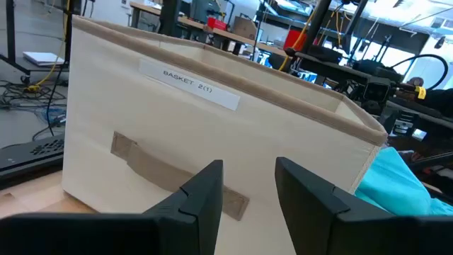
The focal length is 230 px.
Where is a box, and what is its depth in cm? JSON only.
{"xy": [244, 27], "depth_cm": 303.3}
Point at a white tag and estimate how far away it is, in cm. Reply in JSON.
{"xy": [180, 81], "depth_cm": 19.3}
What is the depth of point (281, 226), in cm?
20.0
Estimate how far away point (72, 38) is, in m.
0.218
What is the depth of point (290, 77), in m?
0.434
